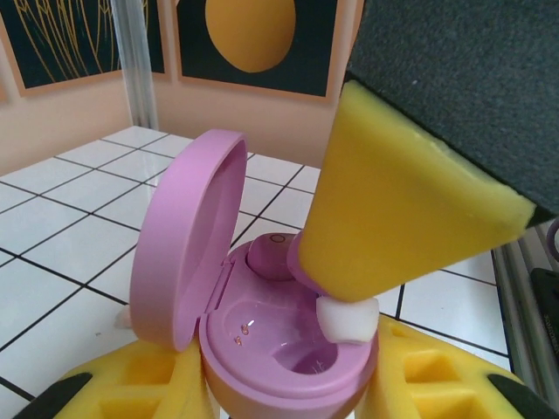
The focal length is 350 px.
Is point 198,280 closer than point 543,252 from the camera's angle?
Yes

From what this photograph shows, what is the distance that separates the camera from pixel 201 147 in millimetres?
68

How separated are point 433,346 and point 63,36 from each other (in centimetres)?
72.9

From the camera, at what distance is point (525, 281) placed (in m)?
0.397

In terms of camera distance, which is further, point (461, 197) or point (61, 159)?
point (61, 159)

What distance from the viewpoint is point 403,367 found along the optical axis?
0.220ft

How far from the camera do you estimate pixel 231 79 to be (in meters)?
0.678

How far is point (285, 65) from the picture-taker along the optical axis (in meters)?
0.626

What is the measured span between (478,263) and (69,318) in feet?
1.477

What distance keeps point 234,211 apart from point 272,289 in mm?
29

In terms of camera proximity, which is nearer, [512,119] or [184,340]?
[512,119]

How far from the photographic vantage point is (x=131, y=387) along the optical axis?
2.34 inches

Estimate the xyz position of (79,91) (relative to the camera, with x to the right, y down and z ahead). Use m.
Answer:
(-0.369, -0.223, 0.635)

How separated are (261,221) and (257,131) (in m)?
0.297

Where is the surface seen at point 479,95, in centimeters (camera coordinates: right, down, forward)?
(2.8, -1.6, 4.7)

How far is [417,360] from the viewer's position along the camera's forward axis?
2.72 inches

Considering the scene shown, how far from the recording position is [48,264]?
37.3 centimetres

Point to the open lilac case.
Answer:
(188, 262)
